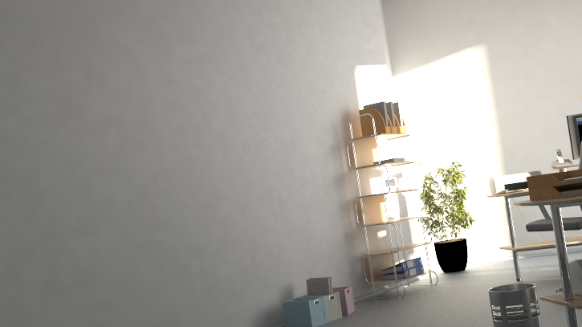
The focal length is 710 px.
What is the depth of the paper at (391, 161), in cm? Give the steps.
Edge pixels: (373, 162), (413, 161)
Actual size ≈ 35.7 cm
Size in the image = √((413 − 373)² + (162 − 161)²) = 40 px
Distance = focal length × actual size ÷ size in the image = 710 × 35.7 ÷ 40 = 633.7 cm
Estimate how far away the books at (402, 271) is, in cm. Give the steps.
Edge pixels: (382, 272), (423, 271)
Actual size ≈ 36.2 cm
Size in the image = √((423 − 382)² + (272 − 271)²) = 41 px
Distance = focal length × actual size ÷ size in the image = 710 × 36.2 ÷ 41 = 626.9 cm
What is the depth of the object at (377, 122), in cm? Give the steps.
Edge pixels: (361, 127), (393, 128)
Actual size ≈ 28.8 cm
Size in the image = √((393 − 361)² + (128 − 127)²) = 32 px
Distance = focal length × actual size ÷ size in the image = 710 × 28.8 ÷ 32 = 639.0 cm
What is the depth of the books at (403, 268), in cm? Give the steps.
Edge pixels: (382, 275), (422, 264)
Actual size ≈ 36.5 cm
Size in the image = √((422 − 382)² + (275 − 264)²) = 41 px
Distance = focal length × actual size ÷ size in the image = 710 × 36.5 ÷ 41 = 632.1 cm
